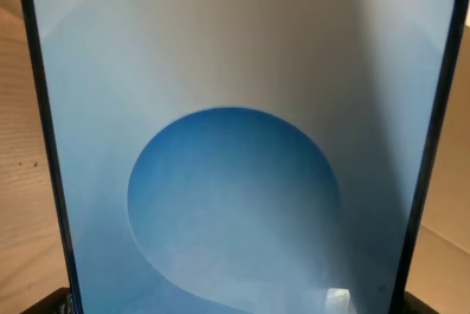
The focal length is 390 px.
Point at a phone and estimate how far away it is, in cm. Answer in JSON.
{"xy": [243, 78], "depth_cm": 6.8}
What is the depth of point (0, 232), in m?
0.285
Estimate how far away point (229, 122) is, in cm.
7.1
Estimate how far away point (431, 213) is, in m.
0.866
